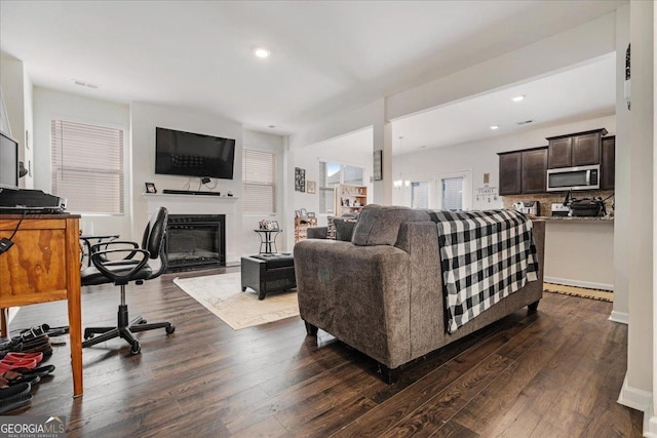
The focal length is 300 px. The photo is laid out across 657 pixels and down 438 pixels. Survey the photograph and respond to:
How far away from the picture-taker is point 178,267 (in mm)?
5203

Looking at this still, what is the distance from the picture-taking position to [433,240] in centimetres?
182

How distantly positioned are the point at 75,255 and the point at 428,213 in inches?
75.6

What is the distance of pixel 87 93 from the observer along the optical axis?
179 inches

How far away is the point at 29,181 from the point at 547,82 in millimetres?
6728

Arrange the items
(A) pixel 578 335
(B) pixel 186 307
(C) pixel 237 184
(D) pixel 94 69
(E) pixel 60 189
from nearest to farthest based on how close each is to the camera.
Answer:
(A) pixel 578 335 → (B) pixel 186 307 → (D) pixel 94 69 → (E) pixel 60 189 → (C) pixel 237 184

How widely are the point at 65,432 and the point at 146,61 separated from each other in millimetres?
3689

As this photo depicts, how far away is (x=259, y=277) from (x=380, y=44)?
109 inches

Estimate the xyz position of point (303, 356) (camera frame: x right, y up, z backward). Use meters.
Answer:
(-0.17, -0.91, -2.02)

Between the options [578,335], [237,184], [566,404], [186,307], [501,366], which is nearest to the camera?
[566,404]

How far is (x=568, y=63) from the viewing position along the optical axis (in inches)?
115

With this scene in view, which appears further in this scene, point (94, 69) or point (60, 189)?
point (60, 189)

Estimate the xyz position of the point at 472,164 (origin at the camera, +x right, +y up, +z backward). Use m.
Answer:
(3.36, 1.27, -7.11)

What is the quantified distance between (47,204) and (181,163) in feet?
12.8

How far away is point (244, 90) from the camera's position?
4414 millimetres

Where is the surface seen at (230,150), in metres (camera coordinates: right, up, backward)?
(-1.87, 1.31, -5.82)

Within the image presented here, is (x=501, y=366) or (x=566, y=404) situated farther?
(x=501, y=366)

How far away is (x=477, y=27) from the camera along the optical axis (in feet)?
9.37

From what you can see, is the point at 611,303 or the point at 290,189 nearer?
the point at 611,303

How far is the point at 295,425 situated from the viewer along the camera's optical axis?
1350mm

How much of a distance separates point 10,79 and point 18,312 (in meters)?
2.62

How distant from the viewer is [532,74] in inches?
124

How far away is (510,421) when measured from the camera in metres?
1.39
